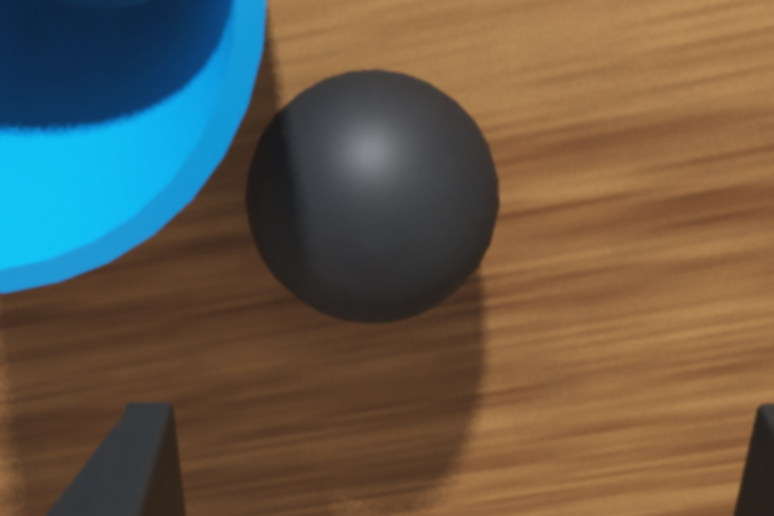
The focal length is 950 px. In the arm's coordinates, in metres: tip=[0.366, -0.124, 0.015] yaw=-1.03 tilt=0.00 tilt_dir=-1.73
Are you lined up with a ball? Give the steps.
Ball: at (372, 197)
Spot straight below the gripper: (434, 259)
Gap right in the image: about -0.009 m
Gap up in the image: about 0.010 m
Image right, in the arm's axes = (cos(yaw), sin(yaw)) = (cos(-1.03), sin(-1.03)) = (0.515, -0.857)
Image up, in the arm's axes = (-sin(yaw), cos(yaw)) = (0.857, 0.515)
Move = gap right * image right + gap up * image up = -0.009 * (0.515, -0.857) + 0.010 * (0.857, 0.515) = (0.004, 0.013) m
Target = tip + move = (0.366, -0.124) + (0.004, 0.013) = (0.370, -0.111) m
Length of the move = sqrt(0.004^2 + 0.013^2) = 0.014 m
Lined up (within 0.02 m)? 0.014 < 0.02, so yes
